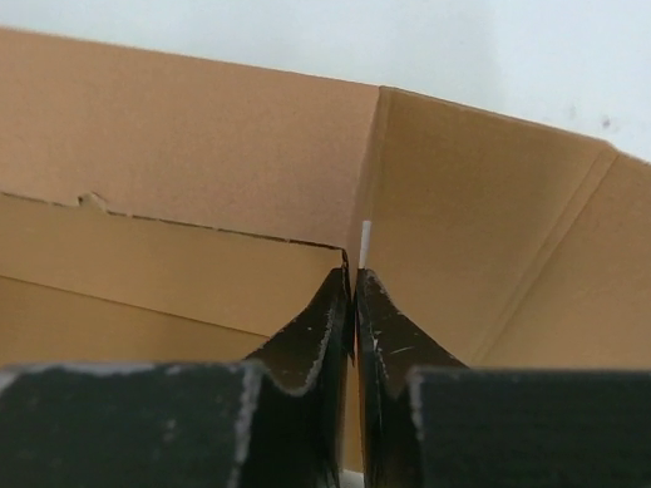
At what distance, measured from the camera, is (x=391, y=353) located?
8.5 cm

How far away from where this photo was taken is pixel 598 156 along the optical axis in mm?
130

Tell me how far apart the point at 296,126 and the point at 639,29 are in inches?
11.84

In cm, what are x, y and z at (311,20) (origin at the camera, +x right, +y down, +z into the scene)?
(-0.9, -15.3, 33.1)

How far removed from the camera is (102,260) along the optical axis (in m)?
0.27

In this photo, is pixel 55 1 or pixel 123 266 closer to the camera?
pixel 123 266

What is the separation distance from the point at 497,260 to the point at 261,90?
0.315 feet

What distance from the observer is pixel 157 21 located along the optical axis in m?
0.34

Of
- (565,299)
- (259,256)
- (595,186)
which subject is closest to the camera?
(595,186)

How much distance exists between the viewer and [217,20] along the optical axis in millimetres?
338

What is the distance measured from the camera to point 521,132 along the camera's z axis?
0.435 feet

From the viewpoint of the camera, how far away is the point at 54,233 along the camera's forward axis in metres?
0.26

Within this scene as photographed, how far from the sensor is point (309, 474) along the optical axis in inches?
2.51

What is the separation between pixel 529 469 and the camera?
29 millimetres

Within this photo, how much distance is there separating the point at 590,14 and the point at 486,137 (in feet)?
0.84

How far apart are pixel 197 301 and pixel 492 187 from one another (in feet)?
0.61

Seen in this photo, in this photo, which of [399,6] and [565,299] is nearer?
[565,299]

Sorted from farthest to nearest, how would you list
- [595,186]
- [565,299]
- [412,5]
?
1. [412,5]
2. [565,299]
3. [595,186]

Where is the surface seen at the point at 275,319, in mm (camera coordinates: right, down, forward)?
(-28, 42, 278)

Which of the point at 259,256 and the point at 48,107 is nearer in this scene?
the point at 48,107

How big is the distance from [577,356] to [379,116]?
0.13 m

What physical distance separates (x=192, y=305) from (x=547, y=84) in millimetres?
260

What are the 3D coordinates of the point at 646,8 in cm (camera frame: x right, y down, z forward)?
(21.9, -16.1, 31.2)
